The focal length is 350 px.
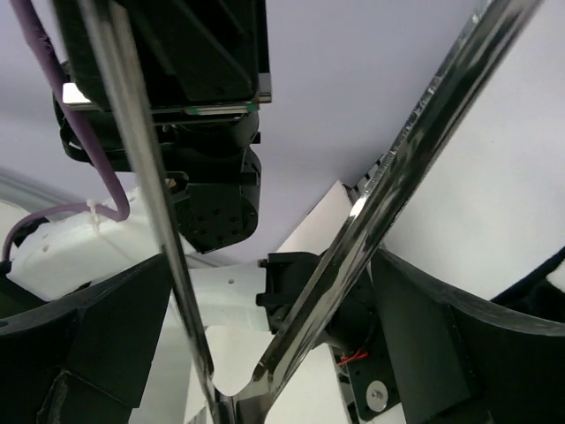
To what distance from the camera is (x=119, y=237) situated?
288 mm

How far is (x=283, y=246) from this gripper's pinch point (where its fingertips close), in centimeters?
56.1

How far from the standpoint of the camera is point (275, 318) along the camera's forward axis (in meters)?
0.35

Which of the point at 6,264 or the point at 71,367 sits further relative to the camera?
the point at 6,264

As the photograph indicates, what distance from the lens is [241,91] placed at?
0.12 m

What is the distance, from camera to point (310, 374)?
49.0 centimetres

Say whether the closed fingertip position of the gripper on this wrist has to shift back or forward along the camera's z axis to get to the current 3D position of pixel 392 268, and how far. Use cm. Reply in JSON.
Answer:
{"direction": "back", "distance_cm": 2.6}

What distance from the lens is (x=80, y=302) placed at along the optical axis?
0.09m

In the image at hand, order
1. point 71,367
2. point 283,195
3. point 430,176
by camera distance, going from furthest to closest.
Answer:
1. point 283,195
2. point 430,176
3. point 71,367

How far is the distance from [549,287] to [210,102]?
27.9cm

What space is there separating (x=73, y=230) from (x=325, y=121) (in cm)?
39.9

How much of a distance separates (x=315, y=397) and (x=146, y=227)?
0.33 m

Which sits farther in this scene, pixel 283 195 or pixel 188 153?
pixel 283 195

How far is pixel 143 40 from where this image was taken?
97mm

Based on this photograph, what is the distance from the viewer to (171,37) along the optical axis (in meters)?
0.09

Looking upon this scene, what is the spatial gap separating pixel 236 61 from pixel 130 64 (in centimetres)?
3.3

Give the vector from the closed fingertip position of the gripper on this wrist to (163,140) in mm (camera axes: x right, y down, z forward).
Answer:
(-78, -70, 90)

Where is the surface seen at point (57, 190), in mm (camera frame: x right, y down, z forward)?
(-411, -44, 626)

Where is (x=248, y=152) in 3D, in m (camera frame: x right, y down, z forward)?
(-0.028, -0.049, 0.277)

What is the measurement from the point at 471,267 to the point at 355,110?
1.039 feet

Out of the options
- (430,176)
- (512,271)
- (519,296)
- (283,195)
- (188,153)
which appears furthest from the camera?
(283,195)

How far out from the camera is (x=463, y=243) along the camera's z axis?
1.165 ft

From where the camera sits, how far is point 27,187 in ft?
2.04

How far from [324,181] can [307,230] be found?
0.10 meters

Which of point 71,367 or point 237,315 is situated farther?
point 237,315

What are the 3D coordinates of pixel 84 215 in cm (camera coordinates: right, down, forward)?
(-17.6, 0.0, 30.4)

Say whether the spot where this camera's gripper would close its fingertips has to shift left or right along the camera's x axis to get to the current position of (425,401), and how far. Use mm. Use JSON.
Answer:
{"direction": "right", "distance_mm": 44}
